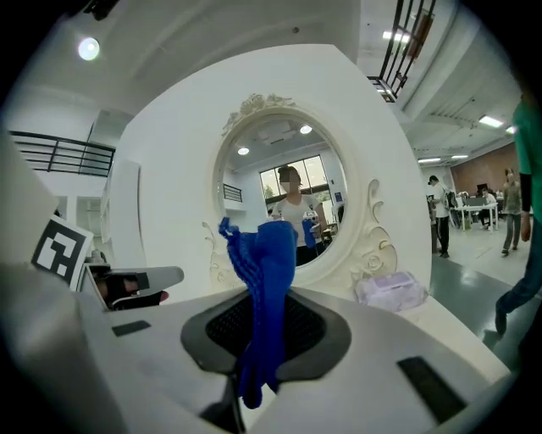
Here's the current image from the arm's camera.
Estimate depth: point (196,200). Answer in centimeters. 49.3 cm
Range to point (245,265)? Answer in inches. 3.6 in
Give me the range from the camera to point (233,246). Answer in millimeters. 98 mm
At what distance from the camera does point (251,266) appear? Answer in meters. 0.090 m
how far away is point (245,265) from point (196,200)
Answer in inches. 20.2 in
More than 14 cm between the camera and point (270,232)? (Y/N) N
